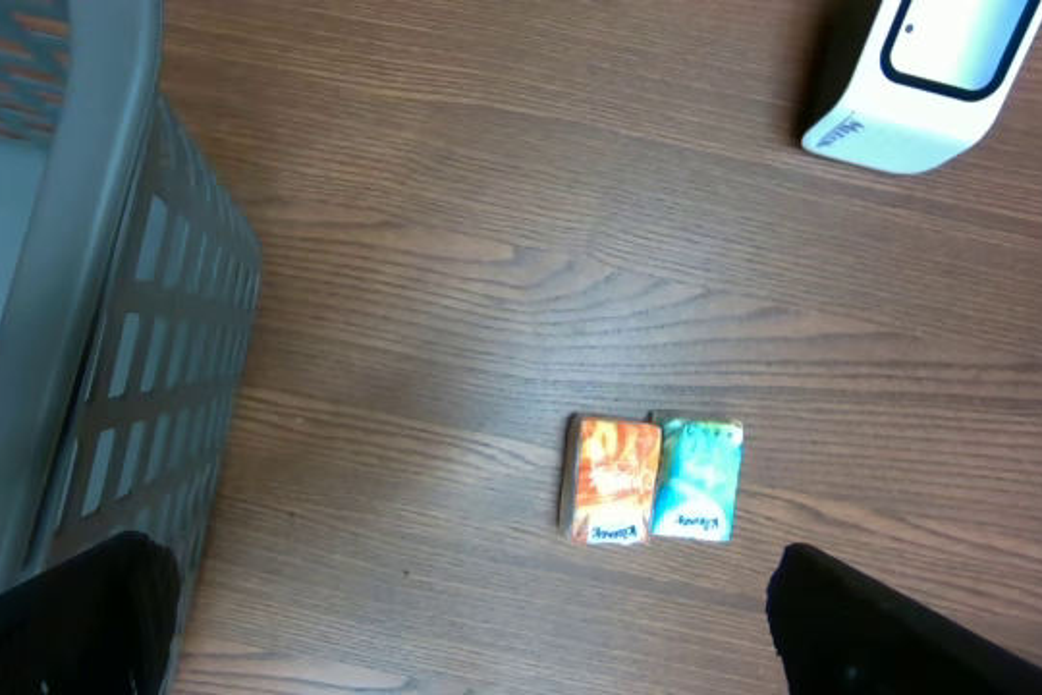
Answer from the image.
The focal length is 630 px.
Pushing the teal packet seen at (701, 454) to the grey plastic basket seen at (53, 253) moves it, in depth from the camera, closer
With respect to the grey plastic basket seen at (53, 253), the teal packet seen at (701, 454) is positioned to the right in the frame.
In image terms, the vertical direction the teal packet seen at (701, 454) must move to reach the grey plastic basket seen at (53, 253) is up.
